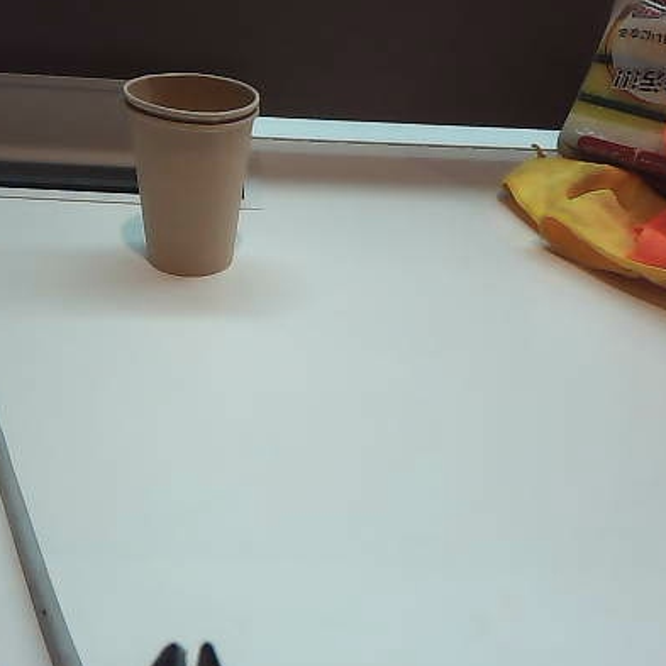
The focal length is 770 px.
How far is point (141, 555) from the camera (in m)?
0.279
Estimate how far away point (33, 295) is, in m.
0.429
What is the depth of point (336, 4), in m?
0.603
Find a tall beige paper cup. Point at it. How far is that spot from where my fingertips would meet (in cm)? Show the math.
Where the fingertips would meet: at (190, 662), depth ≈ 9.6 cm
Tall beige paper cup: at (190, 119), depth ≈ 39.9 cm
Forward = object depth − fingertip depth = 39.9 − 9.6 = 30.3 cm
Right of the fingertips ≈ -2.8 cm
Down from the fingertips ≈ -16.3 cm
Straight-line distance = √(forward² + right² + down²) = √(30.3² + (-2.8)² + (-16.3)²) = 34.5 cm
